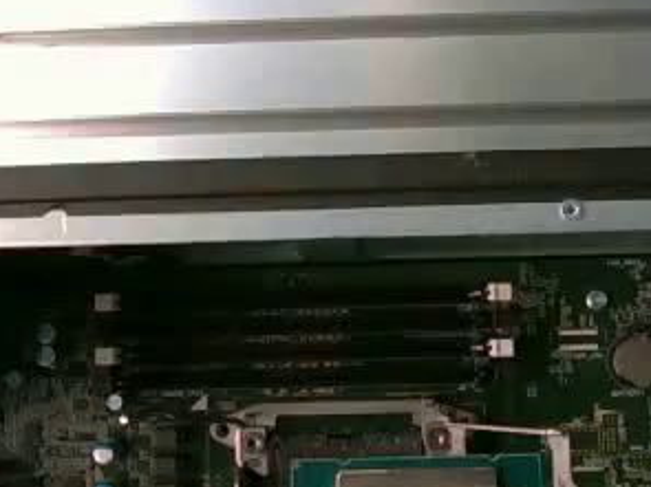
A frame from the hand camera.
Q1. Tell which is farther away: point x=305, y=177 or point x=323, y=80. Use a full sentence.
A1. Of point x=305, y=177 and point x=323, y=80, the one farther from the camera is point x=323, y=80.

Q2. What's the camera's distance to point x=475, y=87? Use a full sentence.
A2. In this image, the depth of point x=475, y=87 is roughly 36.1 centimetres.

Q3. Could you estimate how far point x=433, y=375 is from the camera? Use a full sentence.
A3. From where the picture was taken, point x=433, y=375 is about 33.5 centimetres away.

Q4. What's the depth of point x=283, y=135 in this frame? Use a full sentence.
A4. From the viewpoint of this photo, point x=283, y=135 is 36.3 centimetres away.

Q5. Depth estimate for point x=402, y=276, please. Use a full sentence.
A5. The range from the camera to point x=402, y=276 is 34.1 centimetres.

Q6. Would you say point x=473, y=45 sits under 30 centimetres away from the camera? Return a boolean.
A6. false

